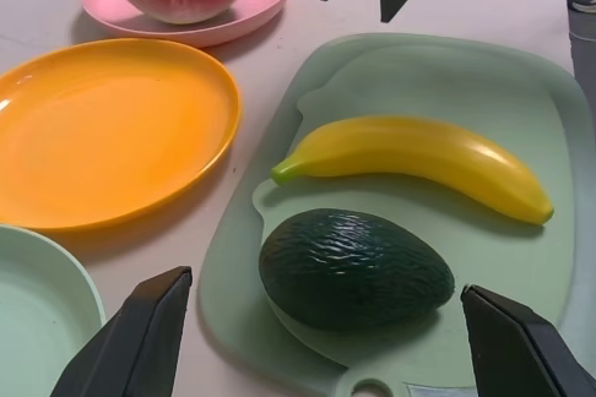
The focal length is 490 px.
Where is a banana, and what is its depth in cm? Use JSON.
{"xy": [447, 155], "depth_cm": 28.2}
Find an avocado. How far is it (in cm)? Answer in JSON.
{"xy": [342, 271], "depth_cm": 20.2}
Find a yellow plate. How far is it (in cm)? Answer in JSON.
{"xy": [95, 131], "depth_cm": 35.3}
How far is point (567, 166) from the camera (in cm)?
30.3
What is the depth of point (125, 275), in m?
0.28
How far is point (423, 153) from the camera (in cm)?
28.6
